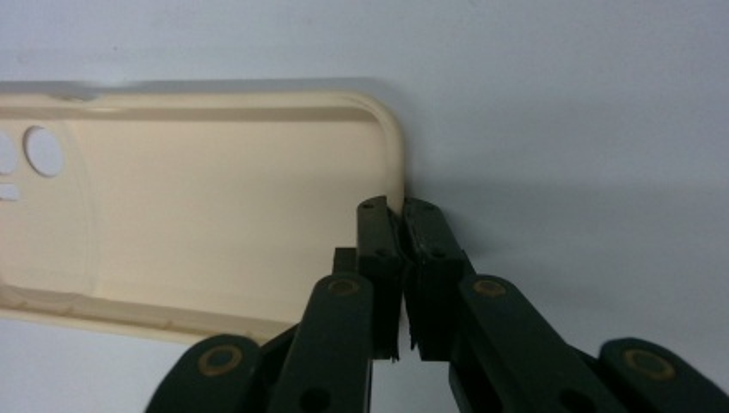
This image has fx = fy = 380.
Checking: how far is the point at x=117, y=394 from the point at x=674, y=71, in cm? 21.3 centimetres.
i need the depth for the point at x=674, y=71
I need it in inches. 3.4 inches.
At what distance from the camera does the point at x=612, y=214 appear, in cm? 9.6 centimetres.
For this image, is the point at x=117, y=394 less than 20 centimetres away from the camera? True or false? True.
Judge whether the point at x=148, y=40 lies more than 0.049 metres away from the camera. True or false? True.
